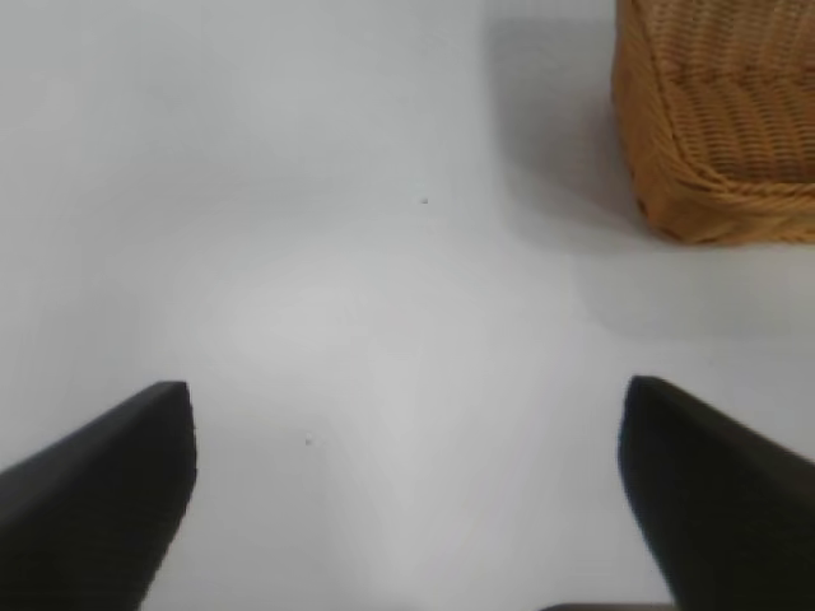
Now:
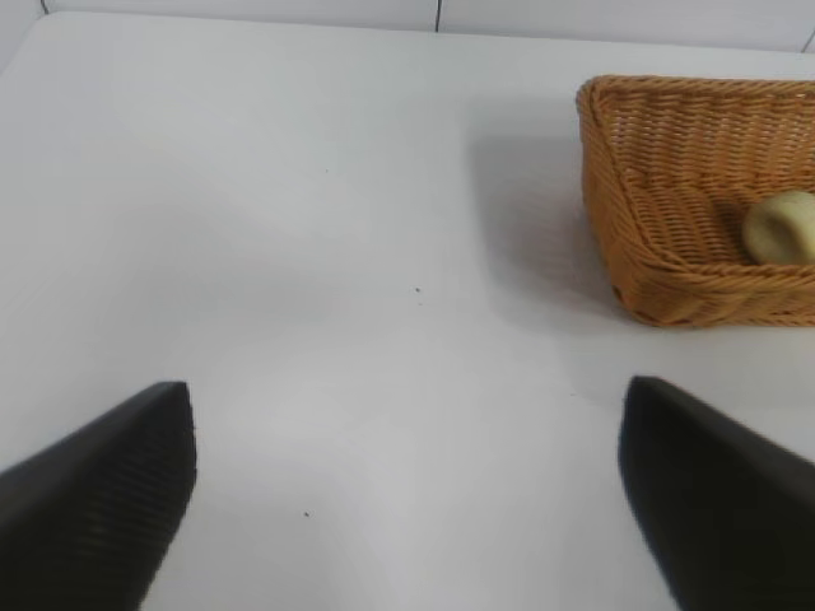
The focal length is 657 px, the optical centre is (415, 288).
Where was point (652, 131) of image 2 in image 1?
[696, 15]
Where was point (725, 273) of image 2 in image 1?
[767, 193]
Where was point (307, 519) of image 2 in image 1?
[309, 448]
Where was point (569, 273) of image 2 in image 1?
[590, 181]
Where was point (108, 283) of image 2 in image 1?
[87, 185]
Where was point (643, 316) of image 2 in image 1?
[669, 233]
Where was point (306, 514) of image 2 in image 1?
[308, 442]
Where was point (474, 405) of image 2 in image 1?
[481, 327]
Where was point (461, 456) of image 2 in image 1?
[466, 382]
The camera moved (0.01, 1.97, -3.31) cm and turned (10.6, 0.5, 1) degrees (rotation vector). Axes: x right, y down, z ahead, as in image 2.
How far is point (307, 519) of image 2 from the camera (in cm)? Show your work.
Same point in image 1: (309, 448)
Lens distortion: small
Without the rotation = (309, 448) rotated by (-10.6, -0.5, -1) degrees = (300, 587)
Parallax in y = 587 - 519 = 68 px
Pixels from centre = 587 - 288 = 299 px
Depth = (focal length × move down - pixels from centre × move ahead) / parallax = (657 × 1.97 - 299 × (-3.31)) / 68 = (1294.29 - (-989.69)) / 68 = 2283.98 / 68 = 33.6 cm
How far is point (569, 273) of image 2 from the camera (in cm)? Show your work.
Same point in image 1: (590, 181)
Lens distortion: small
Without the rotation = (590, 181) rotated by (-10.6, -0.5, -1) degrees = (581, 301)
Parallax in y = 301 - 273 = 28 px
Pixels from centre = 301 - 288 = 13 px
Depth = (focal length × move down - pixels from centre × move ahead) / parallax = (657 × 1.97 - 13 × (-3.31)) / 28 = (1294.29 - (-43.03)) / 28 = 1337.32 / 28 = 47.8 cm
